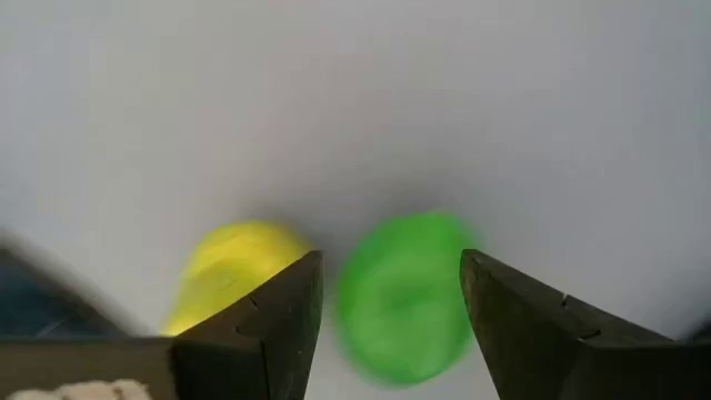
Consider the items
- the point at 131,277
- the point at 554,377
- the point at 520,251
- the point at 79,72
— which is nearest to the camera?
the point at 554,377

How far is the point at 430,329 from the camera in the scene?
5.79 inches

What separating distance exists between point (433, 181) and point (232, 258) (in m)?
0.11

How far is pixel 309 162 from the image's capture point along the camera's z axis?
20.1cm

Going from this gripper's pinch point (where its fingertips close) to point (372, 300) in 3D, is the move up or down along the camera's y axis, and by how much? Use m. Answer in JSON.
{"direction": "down", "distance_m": 0.023}

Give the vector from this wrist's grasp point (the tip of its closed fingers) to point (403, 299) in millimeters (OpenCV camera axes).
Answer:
(9, 22, 40)

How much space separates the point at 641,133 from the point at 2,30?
35.3 centimetres

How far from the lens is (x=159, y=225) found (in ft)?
0.77

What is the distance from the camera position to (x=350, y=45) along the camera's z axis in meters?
0.18

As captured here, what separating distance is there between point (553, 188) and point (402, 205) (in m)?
0.07

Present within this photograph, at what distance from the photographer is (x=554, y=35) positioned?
0.16 m

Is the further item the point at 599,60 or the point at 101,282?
the point at 101,282

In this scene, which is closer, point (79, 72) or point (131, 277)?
point (79, 72)

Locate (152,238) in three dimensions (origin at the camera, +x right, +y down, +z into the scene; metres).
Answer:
(-0.137, 0.025, 0.239)

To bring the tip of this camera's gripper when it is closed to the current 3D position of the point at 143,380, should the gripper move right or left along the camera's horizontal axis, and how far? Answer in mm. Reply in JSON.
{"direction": "left", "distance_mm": 32}

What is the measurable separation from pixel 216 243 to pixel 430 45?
14.1 centimetres

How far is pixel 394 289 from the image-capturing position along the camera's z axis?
0.491ft

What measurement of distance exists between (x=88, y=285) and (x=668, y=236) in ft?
1.19

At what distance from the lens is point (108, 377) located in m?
0.04

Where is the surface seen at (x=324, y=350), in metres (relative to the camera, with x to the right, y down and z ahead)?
(-0.022, 0.099, 0.239)

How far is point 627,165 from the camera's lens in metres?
0.17

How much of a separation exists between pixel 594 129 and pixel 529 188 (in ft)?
0.13

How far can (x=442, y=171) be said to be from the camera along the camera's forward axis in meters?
0.19

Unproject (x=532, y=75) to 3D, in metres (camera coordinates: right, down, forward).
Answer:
(0.081, -0.058, 0.164)

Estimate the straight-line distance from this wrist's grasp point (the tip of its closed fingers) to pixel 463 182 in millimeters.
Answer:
93

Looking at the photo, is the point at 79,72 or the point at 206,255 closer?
the point at 206,255

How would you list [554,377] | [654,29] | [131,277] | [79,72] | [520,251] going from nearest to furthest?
[554,377]
[654,29]
[520,251]
[79,72]
[131,277]
